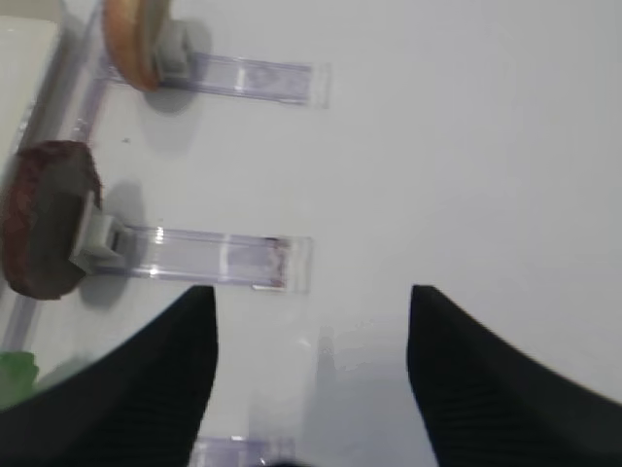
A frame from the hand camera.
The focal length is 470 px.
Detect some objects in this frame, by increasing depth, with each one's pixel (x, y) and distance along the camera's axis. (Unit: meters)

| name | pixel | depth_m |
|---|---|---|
| brown toy patty | [51, 185] | 0.235 |
| green toy lettuce | [18, 371] | 0.236 |
| clear plastic strip | [24, 308] | 0.292 |
| clear plastic strip | [280, 264] | 0.317 |
| clear plastic strip | [82, 130] | 0.337 |
| white plastic tray | [31, 31] | 0.365 |
| clear plastic strip | [304, 85] | 0.368 |

